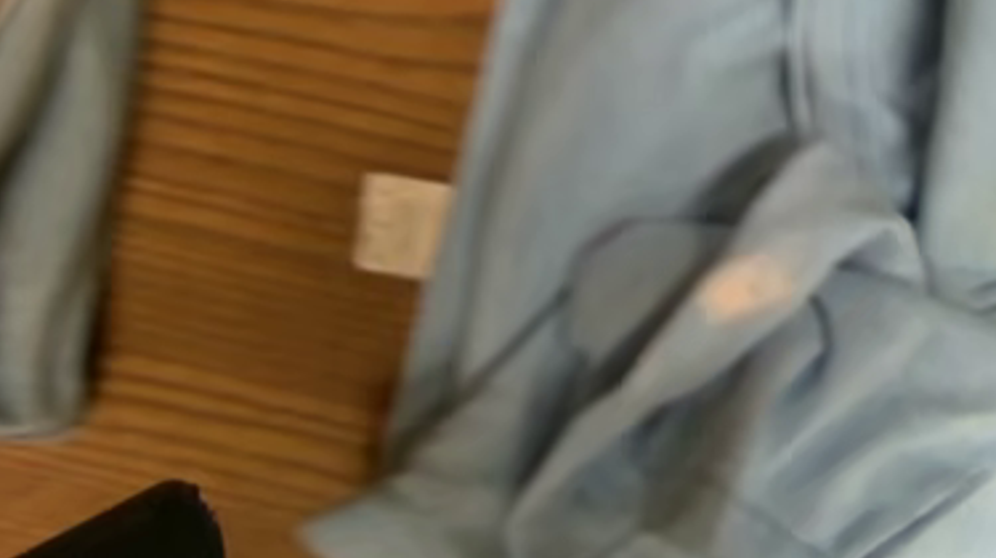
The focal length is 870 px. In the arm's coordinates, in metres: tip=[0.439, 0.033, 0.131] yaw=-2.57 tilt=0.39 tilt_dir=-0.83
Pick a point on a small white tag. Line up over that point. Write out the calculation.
Small white tag: at (399, 213)
Spot straight below the gripper: (653, 326)
Offset right in the image ≈ -0.070 m
Offset up in the image ≈ 0.027 m
Image right, in the arm's axes = (cos(yaw), sin(yaw)) = (cos(-2.57), sin(-2.57)) = (-0.841, -0.541)
Image up, in the arm's axes = (-sin(yaw), cos(yaw)) = (0.541, -0.841)
Move = offset right * image right + offset up * image up = -0.070 * (-0.841, -0.541) + 0.027 * (0.541, -0.841) = (0.073, 0.015) m
Goal = tip + move = (0.439, 0.033) + (0.073, 0.015) = (0.512, 0.048) m
Distance to move = sqrt(0.073^2 + 0.015^2) = 0.075 m
Already lined up (within 0.02 m)? 0.075 >= 0.02, so no
